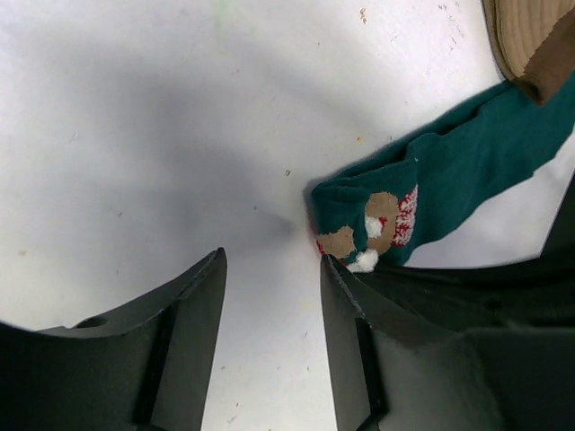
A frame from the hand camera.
What depth does the camera see the surface at (127, 329) at? Use cm. Answer in JSON.

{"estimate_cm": 6.7}

What depth does the camera see the surface at (275, 85) at? Use cm. Answer in JSON.

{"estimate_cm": 14.5}

What depth does the camera see the surface at (239, 43) at? Use cm. Answer in JSON.

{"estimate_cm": 13.1}

What depth does the camera see the surface at (207, 297) at? Use cm. Answer in JSON.

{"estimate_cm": 11.6}

What depth does the camera see the surface at (314, 418) at? Use cm. Answer in JSON.

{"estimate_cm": 29.9}

What depth does the camera see the surface at (30, 248) at? Use cm. Answer in JSON.

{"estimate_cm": 12.8}

